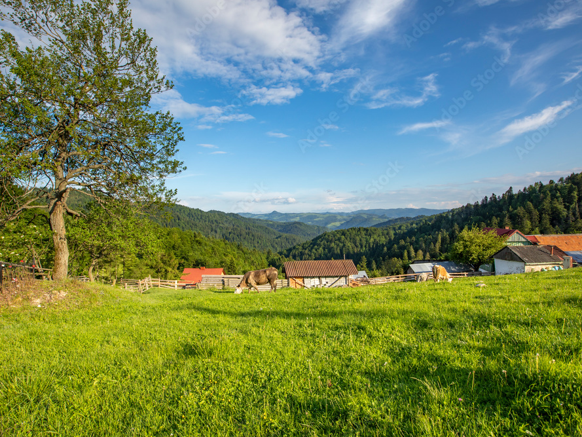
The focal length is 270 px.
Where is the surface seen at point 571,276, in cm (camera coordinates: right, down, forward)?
(1284, 268, 1228)

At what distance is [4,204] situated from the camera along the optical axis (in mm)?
11771

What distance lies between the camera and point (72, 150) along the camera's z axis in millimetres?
12449

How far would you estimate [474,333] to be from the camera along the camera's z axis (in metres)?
4.74

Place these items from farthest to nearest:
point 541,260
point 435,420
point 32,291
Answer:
1. point 541,260
2. point 32,291
3. point 435,420

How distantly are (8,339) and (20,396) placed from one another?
3.95m

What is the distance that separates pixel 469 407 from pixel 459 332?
2514 mm

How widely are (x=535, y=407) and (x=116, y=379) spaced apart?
557 cm

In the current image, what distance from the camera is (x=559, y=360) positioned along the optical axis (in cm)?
331

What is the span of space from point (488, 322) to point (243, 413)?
5.00m

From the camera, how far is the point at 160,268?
2697 inches

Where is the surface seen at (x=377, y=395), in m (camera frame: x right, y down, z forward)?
(1.04, 2.14, 3.24)

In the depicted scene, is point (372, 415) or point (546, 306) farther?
point (546, 306)

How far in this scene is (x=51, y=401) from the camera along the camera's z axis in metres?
3.65

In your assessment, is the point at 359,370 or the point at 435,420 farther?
the point at 359,370

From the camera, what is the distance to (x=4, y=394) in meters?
3.79

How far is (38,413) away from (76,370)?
1.17 metres

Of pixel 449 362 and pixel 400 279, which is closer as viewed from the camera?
pixel 449 362

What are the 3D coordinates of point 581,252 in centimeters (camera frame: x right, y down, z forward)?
(5413, 641, 5014)

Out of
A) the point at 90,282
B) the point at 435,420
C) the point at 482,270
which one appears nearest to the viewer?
the point at 435,420

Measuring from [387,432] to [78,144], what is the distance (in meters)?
15.7

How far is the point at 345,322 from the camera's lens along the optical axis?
6292 mm

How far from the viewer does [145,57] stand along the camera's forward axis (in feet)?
46.1
